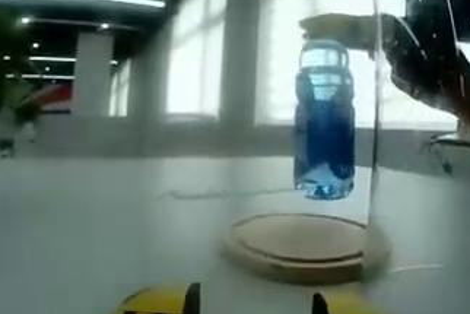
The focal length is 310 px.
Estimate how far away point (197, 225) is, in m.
0.373
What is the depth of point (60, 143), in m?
0.938
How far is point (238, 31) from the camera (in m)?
2.902
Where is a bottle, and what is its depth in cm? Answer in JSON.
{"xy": [324, 116], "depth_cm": 31.8}
